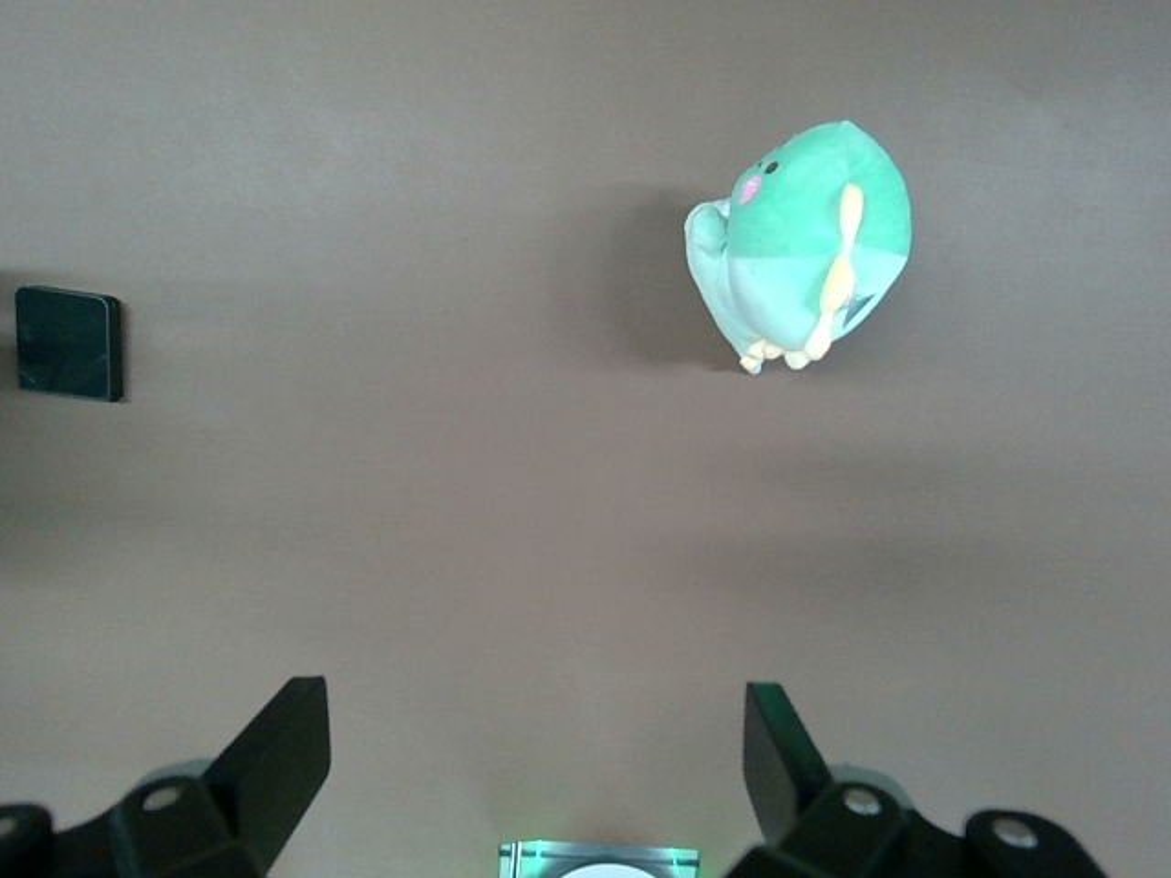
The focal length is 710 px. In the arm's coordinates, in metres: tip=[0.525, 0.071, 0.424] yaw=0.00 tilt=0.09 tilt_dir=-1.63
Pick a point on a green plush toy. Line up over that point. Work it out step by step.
Green plush toy: pixel (794, 256)
Going straight down, the gripper lands at: (574, 407)
Gap right in the picture ≈ 0.125 m
Gap up in the picture ≈ 0.110 m
Picture right, in the arm's axes = (cos(yaw), sin(yaw)) = (cos(0.00), sin(0.00)) = (1.000, 0.000)
Picture up, in the arm's axes = (-sin(yaw), cos(yaw)) = (0.000, 1.000)
Move = gap right × picture right + gap up × picture up = 0.125 × (1.000, 0.000) + 0.110 × (0.000, 1.000) = (0.125, 0.110) m
Target = tip + move = (0.525, 0.071) + (0.125, 0.110) = (0.650, 0.181) m
Distance to move = √(0.125² + 0.110²) = 0.167 m
Lined up before moving (within 0.02 m)? 0.167 ≥ 0.02, so no
